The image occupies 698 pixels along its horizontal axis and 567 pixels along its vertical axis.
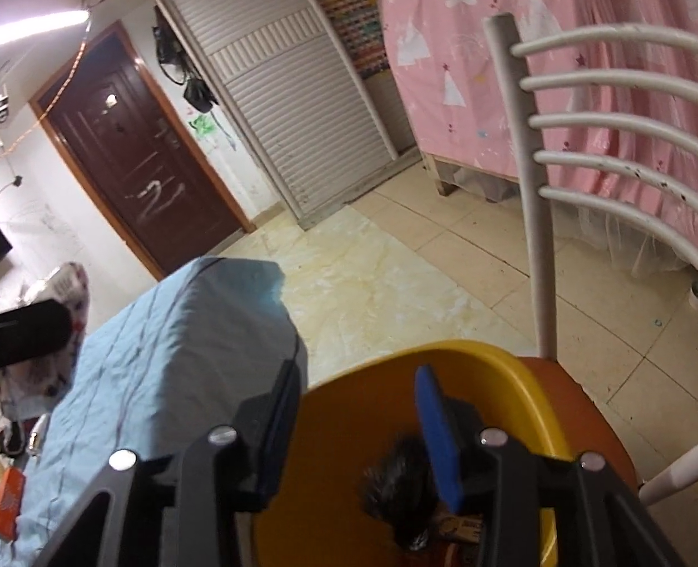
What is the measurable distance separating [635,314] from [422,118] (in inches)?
45.94

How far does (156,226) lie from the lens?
2.337 m

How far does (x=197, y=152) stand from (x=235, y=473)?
2576 mm

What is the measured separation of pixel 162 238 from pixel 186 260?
275mm

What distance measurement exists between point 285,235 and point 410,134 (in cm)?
107.6

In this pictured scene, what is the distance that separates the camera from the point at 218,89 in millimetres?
1548

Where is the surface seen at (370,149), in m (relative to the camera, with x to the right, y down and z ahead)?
(0.133, -0.837, 2.035)

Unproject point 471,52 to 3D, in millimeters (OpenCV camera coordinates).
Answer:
(413, -800, 928)

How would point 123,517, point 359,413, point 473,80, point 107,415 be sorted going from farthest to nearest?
point 473,80
point 359,413
point 107,415
point 123,517

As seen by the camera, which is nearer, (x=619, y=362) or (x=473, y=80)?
(x=619, y=362)

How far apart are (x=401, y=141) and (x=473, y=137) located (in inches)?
40.11

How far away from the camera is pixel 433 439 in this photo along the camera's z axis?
0.085m

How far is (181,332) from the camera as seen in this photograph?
24.5 cm

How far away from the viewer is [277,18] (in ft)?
4.815

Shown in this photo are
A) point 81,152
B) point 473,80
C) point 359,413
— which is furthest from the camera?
point 81,152

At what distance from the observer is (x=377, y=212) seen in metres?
1.889

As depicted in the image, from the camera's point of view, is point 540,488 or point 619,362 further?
point 619,362

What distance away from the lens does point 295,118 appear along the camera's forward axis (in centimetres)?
178.7

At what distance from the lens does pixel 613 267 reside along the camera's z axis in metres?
0.830

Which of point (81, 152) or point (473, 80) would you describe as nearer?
point (473, 80)

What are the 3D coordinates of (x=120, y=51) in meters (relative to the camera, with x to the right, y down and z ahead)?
(-1.657, -1.682, 1.621)

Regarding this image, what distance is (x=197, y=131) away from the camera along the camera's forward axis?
2.125 meters

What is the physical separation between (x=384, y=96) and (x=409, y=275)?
50.21 inches
